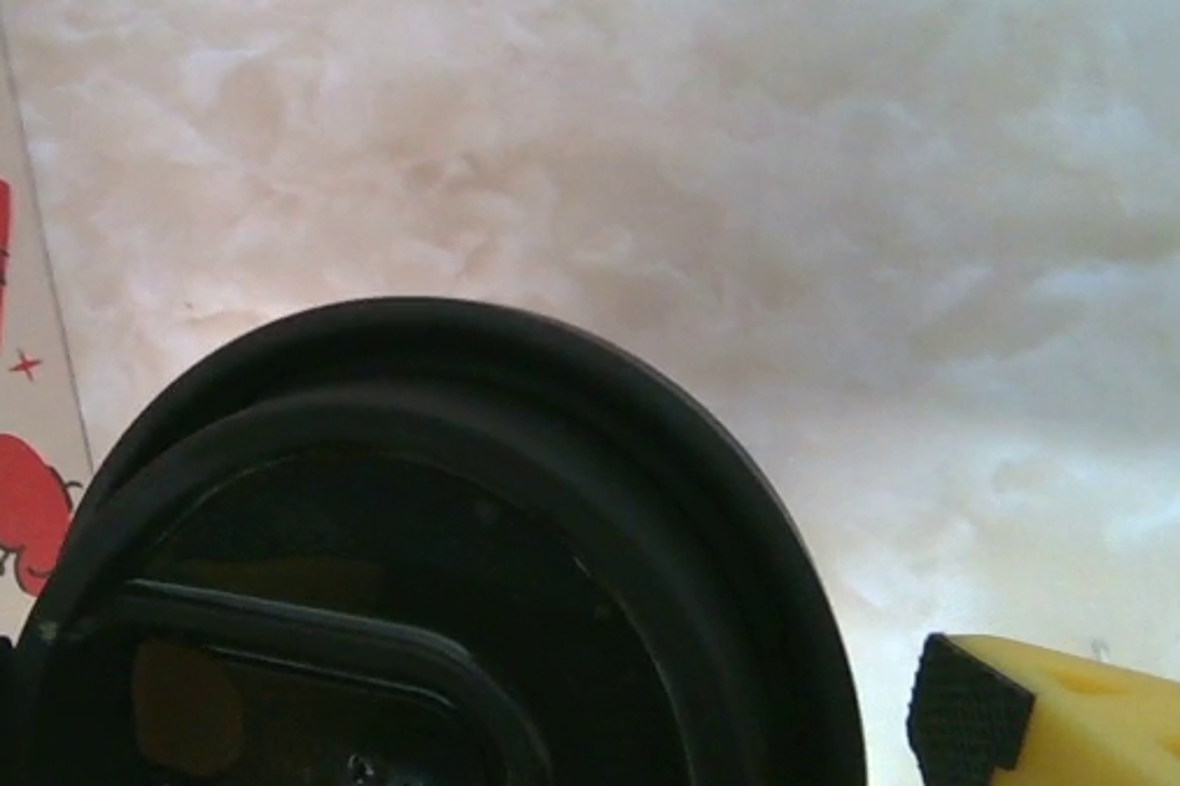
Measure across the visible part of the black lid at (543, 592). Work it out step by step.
Actual size ≈ 7.7 cm
Opposite edges: (43, 592), (822, 592)
Size in pixels = 822 − 43 = 779 px
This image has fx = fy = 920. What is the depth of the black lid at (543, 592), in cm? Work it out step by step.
Distance from the camera = focal length × actual size / size in pixels = 920 × 7.7 / 779 = 9.1 cm
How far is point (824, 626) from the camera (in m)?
0.087
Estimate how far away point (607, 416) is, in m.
0.092
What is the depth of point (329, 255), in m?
0.216
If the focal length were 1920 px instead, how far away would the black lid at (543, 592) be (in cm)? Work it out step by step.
Distance from the camera = focal length × actual size / size in pixels = 1920 × 7.7 / 779 = 19.0 cm
